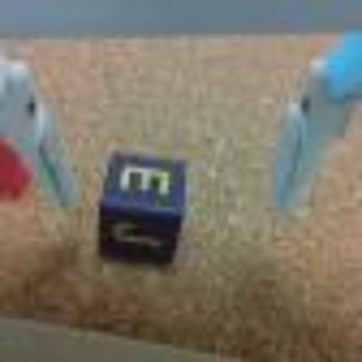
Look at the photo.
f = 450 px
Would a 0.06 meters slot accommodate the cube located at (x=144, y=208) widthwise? yes
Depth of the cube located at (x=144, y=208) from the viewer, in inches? It's roughly 7.3 inches from the lens.
